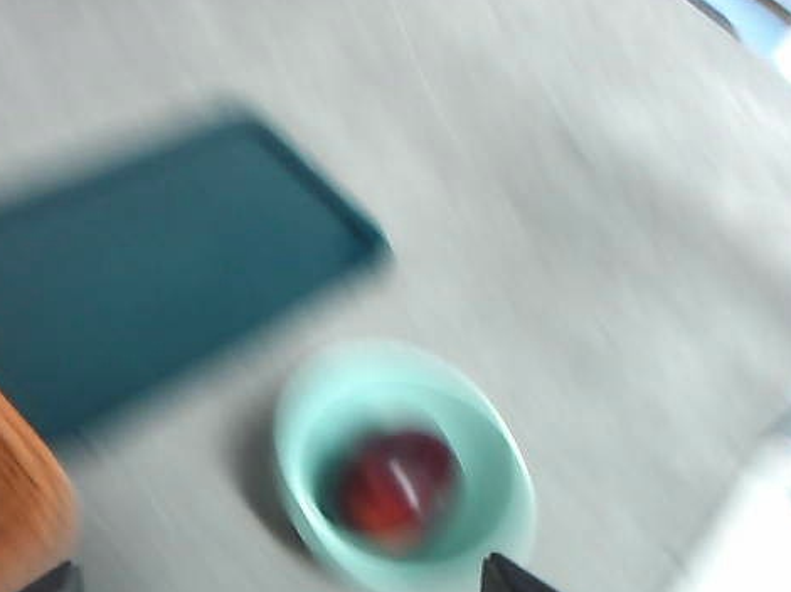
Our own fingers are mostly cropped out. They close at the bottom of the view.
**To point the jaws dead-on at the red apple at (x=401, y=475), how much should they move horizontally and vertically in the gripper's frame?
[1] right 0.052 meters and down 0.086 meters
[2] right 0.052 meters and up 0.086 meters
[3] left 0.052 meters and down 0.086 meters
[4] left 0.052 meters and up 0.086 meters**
1

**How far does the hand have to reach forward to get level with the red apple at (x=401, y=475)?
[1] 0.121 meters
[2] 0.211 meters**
2

